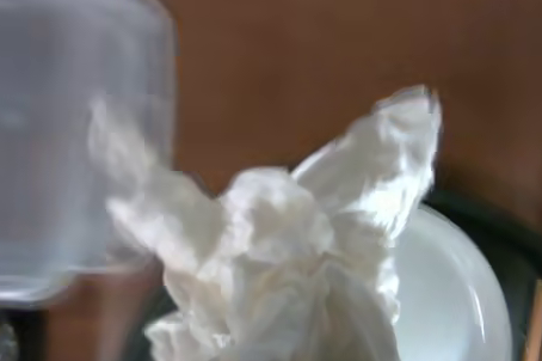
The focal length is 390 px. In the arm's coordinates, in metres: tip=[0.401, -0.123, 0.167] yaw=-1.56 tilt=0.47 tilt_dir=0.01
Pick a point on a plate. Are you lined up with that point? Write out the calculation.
Plate: at (453, 325)
Going straight down, the gripper lands at: (296, 248)
Offset right in the picture ≈ 0.111 m
Offset up in the picture ≈ -0.053 m
Picture right, in the arm's axes = (cos(yaw), sin(yaw)) = (cos(-1.56), sin(-1.56)) = (0.011, -1.000)
Picture up, in the arm's axes = (-sin(yaw), cos(yaw)) = (1.000, 0.011)
Move = offset right × picture right + offset up × picture up = 0.111 × (0.011, -1.000) + (-0.053) × (1.000, 0.011) = (-0.052, -0.112) m
New position = tip + move = (0.401, -0.123) + (-0.052, -0.112) = (0.349, -0.235) m
Length of the move = √((-0.052)² + (-0.112)²) = 0.123 m
Lined up (within 0.02 m)? 0.123 ≥ 0.02, so no
